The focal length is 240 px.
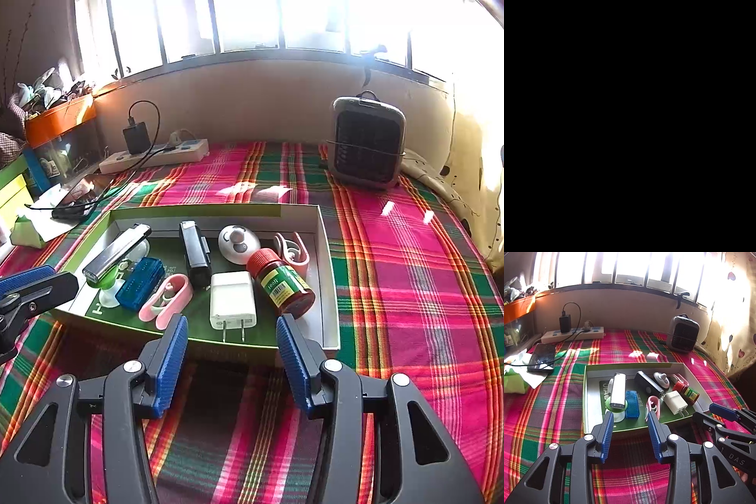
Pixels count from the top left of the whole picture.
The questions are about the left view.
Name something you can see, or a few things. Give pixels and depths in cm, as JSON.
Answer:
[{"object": "red bottle", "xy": [280, 281], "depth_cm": 16.5}, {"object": "silver lighter", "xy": [115, 254], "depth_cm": 18.2}, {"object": "black box", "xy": [194, 254], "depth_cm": 19.5}, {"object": "white plug charger", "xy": [232, 299], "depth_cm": 16.9}, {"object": "small grey heater", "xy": [367, 144], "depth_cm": 28.5}, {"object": "green-rimmed box tray", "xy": [330, 279], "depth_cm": 16.5}]

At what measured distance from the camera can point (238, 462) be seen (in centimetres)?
10.2

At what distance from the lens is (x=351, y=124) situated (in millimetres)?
279

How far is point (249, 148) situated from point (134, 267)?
36.5cm

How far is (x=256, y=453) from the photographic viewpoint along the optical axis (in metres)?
0.106

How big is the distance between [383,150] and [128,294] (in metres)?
0.358

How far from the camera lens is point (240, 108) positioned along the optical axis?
0.462 metres

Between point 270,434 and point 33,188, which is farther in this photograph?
point 33,188

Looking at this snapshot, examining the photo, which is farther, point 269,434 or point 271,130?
point 271,130

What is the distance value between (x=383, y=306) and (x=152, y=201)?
31.8cm

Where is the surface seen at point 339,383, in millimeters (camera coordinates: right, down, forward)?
(30, 43, 68)

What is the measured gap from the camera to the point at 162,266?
0.700 ft

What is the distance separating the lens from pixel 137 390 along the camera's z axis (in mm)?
63

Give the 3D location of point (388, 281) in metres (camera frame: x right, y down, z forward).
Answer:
(0.130, 0.027, 0.199)

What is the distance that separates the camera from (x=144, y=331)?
134 millimetres

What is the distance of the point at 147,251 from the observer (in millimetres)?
233

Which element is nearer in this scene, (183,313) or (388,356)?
(388,356)

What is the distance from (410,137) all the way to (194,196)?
478mm
